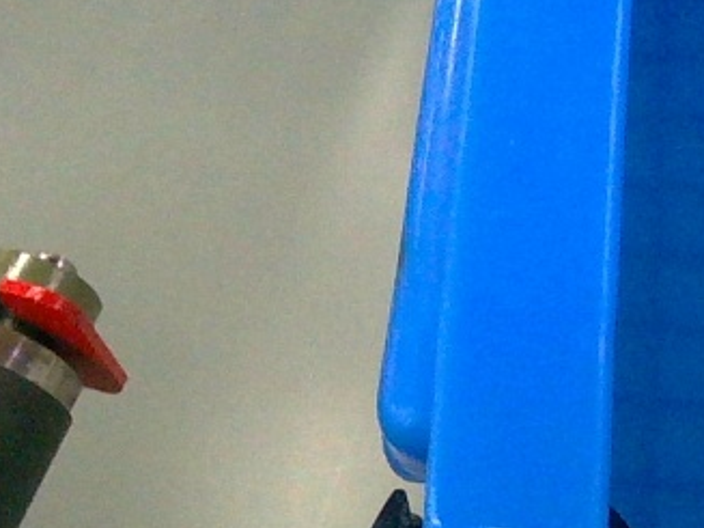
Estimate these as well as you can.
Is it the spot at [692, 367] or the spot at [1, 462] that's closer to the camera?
spot at [692, 367]
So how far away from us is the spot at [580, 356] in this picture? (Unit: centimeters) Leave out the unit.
7.0
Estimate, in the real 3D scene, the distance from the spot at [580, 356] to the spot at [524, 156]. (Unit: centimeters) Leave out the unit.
1.8
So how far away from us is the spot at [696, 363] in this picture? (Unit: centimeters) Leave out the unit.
23.0
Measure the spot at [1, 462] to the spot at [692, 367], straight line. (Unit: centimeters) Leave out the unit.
31.4
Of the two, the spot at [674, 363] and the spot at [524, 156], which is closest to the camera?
spot at [524, 156]
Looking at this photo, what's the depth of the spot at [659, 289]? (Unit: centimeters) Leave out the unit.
23.9
